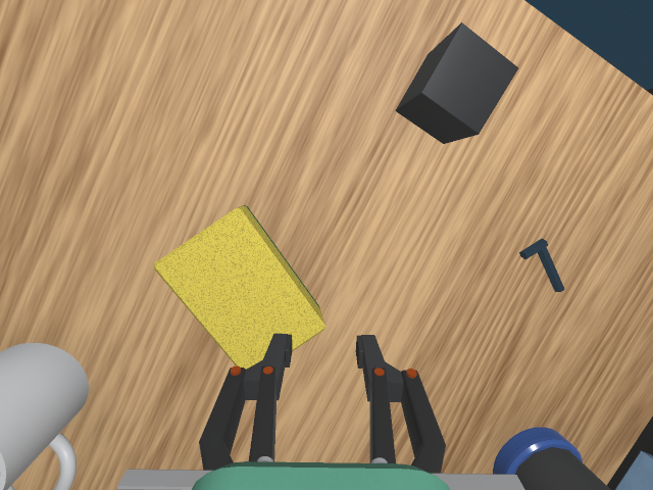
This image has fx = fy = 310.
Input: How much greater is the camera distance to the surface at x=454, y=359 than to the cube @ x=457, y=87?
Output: roughly 3.8 in
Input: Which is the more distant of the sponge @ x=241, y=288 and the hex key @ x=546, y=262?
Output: the hex key
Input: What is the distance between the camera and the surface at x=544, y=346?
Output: roughly 12.4 in
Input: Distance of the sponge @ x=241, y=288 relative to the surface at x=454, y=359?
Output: roughly 8.6 in
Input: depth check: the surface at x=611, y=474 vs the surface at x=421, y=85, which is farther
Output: the surface at x=611, y=474
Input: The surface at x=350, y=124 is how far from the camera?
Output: roughly 9.9 in
